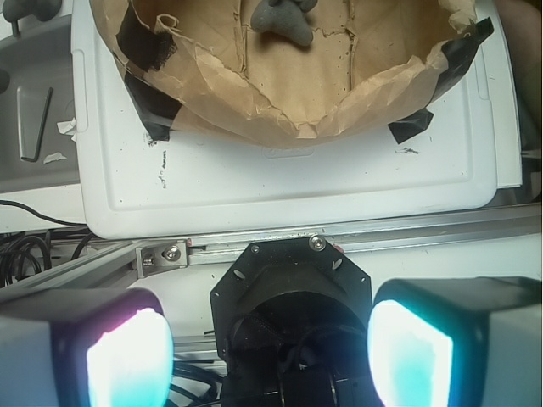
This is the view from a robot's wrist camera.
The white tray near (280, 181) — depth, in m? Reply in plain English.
The white tray near (280, 181) lies at roughly 0.259 m from the camera.
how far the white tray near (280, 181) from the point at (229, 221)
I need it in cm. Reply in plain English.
The segment joining the white tray near (280, 181) and the point at (229, 221) has a length of 6.0 cm.
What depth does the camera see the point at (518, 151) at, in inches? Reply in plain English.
The depth of the point at (518, 151) is 9.9 in.
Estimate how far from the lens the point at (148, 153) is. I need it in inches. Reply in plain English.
The depth of the point at (148, 153) is 10.4 in.
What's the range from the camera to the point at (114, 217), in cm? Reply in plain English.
The camera sees the point at (114, 217) at a depth of 26.3 cm.
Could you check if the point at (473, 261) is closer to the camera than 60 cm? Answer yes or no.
Yes.
